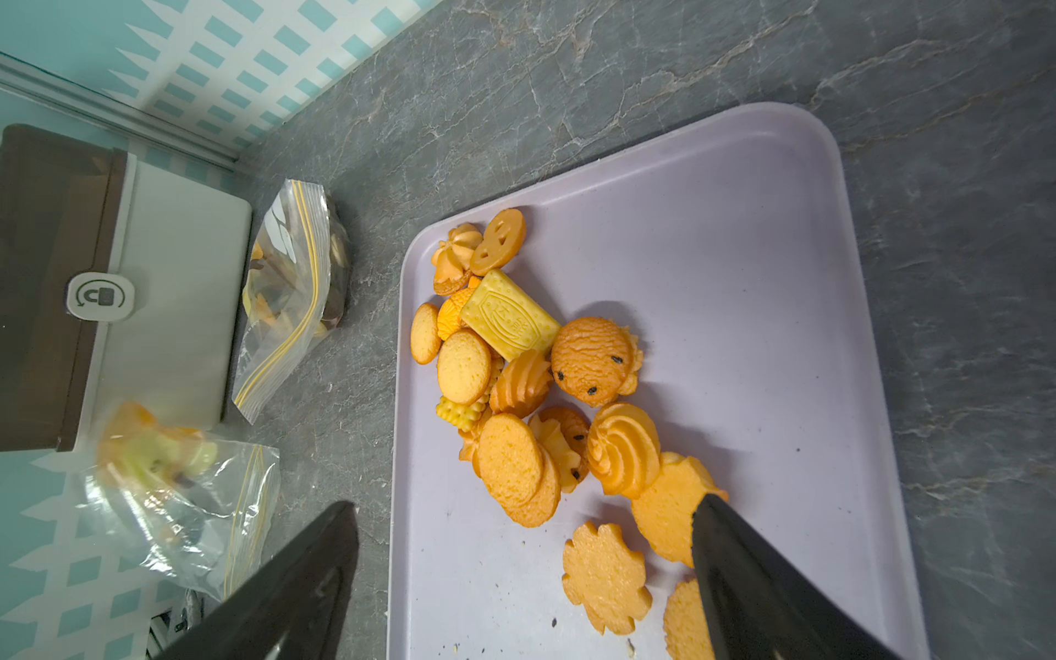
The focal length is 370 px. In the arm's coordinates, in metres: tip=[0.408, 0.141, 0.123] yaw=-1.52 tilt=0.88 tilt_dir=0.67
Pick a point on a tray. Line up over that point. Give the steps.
Tray: at (691, 239)
Spot straight below the gripper: (633, 479)
Error right in the picture ≈ 0.029 m
Error up in the picture ≈ 0.105 m
Picture right, in the arm's axes = (cos(yaw), sin(yaw)) = (cos(-1.52), sin(-1.52)) = (0.051, -0.999)
Picture up, in the arm's axes = (-sin(yaw), cos(yaw)) = (0.999, 0.051)
Move = error right · picture right + error up · picture up = 0.029 · (0.051, -0.999) + 0.105 · (0.999, 0.051) = (0.106, -0.024) m
Target = tip + move = (0.408, 0.141) + (0.106, -0.024) = (0.514, 0.117) m
Length of the move = √(0.106² + (-0.024)²) = 0.109 m
Lined up to begin with (within 0.02 m)? 0.109 ≥ 0.02, so no
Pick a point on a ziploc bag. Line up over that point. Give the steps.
Ziploc bag: at (295, 287)
Spot straight below the gripper: (633, 479)
Error right in the picture ≈ -0.269 m
Error up in the picture ≈ 0.120 m
Picture right, in the arm's axes = (cos(yaw), sin(yaw)) = (cos(-1.52), sin(-1.52)) = (0.051, -0.999)
Picture up, in the arm's axes = (-sin(yaw), cos(yaw)) = (0.999, 0.051)
Move = error right · picture right + error up · picture up = -0.269 · (0.051, -0.999) + 0.120 · (0.999, 0.051) = (0.106, 0.275) m
Target = tip + move = (0.408, 0.141) + (0.106, 0.275) = (0.514, 0.416) m
Length of the move = √(0.106² + 0.275²) = 0.295 m
Lined up to begin with (within 0.02 m)? 0.295 ≥ 0.02, so no
